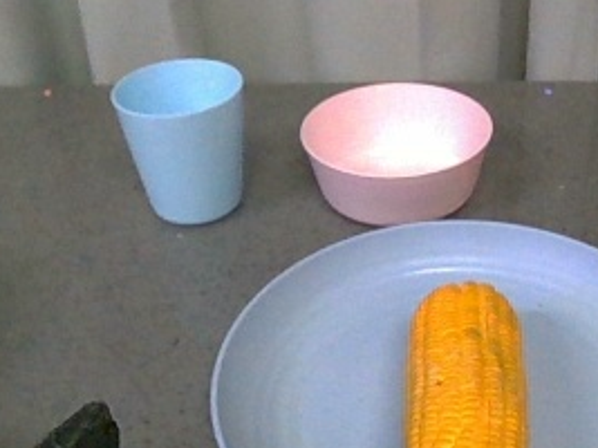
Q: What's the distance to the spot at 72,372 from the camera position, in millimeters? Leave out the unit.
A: 462
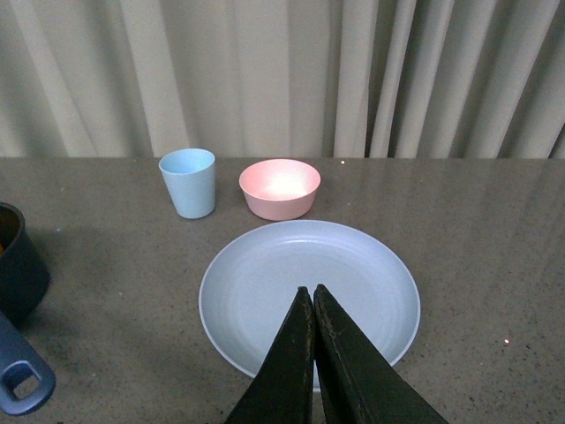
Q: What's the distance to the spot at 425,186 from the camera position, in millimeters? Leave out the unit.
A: 591
